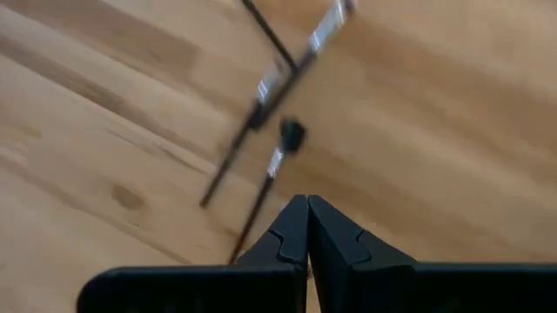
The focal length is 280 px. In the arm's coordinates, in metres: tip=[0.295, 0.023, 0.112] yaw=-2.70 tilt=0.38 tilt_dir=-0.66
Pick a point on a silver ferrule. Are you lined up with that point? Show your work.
Silver ferrule: pixel (279, 155)
Going straight down, the gripper lands at: (324, 176)
Gap right in the picture ≈ -0.037 m
Gap up in the picture ≈ 0.017 m
Picture right, in the arm's axes = (cos(yaw), sin(yaw)) = (cos(-2.70), sin(-2.70)) = (-0.904, -0.427)
Picture up, in the arm's axes = (-sin(yaw), cos(yaw)) = (0.427, -0.904)
Move = gap right * picture right + gap up * picture up = -0.037 * (-0.904, -0.427) + 0.017 * (0.427, -0.904) = (0.041, 0.000) m
New position = tip + move = (0.295, 0.023) + (0.041, 0.000) = (0.336, 0.023) m
Length of the move = sqrt(0.041^2 + 0.000^2) = 0.041 m
Lined up (within 0.02 m)? 0.041 >= 0.02, so no
